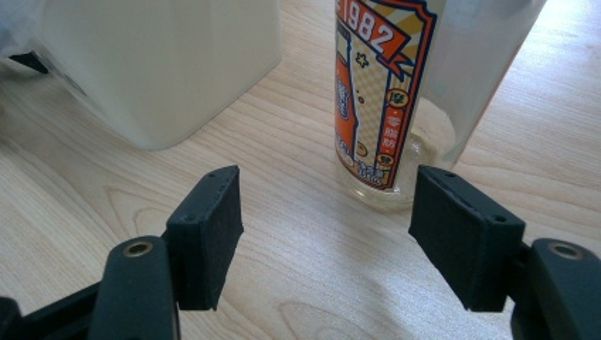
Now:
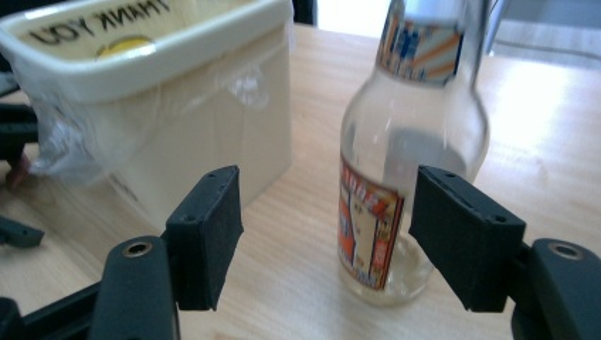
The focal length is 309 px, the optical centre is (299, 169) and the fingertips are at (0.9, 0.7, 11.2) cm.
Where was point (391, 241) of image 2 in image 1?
[408, 109]
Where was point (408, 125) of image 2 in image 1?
out of view
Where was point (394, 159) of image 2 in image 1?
out of view
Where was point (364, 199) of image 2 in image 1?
[372, 35]
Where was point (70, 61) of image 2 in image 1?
out of view
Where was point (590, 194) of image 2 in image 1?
out of view
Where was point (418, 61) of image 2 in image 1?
out of view
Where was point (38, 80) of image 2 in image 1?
out of view
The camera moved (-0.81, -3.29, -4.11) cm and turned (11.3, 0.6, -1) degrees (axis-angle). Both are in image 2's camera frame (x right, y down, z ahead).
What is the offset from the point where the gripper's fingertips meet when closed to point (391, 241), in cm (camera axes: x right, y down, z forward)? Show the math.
In image 1: (408, 109)
Lens distortion: small
Corrected for the turn = (408, 109) rotated by (-11.3, -0.6, 1) degrees = (403, 173)
Parallax in y = 173 − 241 = -68 px
Pixels from centre = 173 − 169 = 4 px
Depth = (focal length × move down − pixels from centre × move ahead) ÷ parallax = (309 × (-3.29) − 4 × (-4.11)) ÷ (-68) = (-1016.61 − (-16.44)) ÷ (-68) = -1000.17 ÷ (-68) = 14.7 cm
Right of the camera = (x − centre x) × depth ÷ focal length = (391 − 299) × 14.7 ÷ 309 = 4.4 cm
Down from the camera = (y − centre y) × depth ÷ focal length = (241 − 169) × 14.7 ÷ 309 = 3.4 cm
From the fingertips = (right, down, depth) − fingertips = (4.4, 3.4, 14.7) − (0.9, 0.7, 11.2) = (3.5, 2.7, 3.5) cm
Between the fingers? no
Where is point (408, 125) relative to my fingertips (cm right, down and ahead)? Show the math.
In image 1: out of view, so can't triangulate
Estimated depth ≈ 11.3 cm
Right of the camera = (x − centre x) × depth ÷ focal length = (408 − 299) × 11.3 ÷ 309 = 4.0 cm
Down from the camera = (y − centre y) × depth ÷ focal length = (125 − 169) × 11.3 ÷ 309 = -1.6 cm
From the fingertips = (right, down, depth) − fingertips = (4.0, -1.6, 11.3) − (0.9, 0.7, 11.2) = (3.1, -2.3, 0.1) cm
Between the fingers? no
